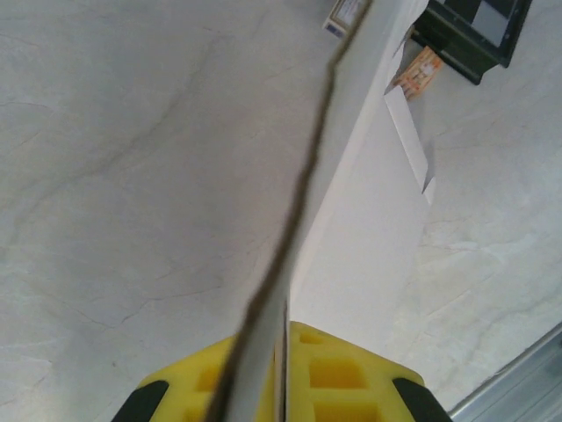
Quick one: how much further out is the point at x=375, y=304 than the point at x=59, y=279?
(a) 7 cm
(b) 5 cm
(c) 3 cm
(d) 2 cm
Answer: a
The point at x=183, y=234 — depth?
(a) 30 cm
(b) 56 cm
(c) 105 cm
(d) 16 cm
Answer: a
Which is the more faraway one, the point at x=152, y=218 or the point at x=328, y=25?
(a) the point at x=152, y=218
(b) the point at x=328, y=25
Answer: b
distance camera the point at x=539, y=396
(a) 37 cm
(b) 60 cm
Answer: a
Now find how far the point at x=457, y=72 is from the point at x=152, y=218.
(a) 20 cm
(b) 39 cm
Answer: b
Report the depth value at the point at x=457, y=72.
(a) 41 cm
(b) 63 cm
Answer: a
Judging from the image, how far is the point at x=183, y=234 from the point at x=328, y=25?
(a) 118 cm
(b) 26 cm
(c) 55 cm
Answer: b
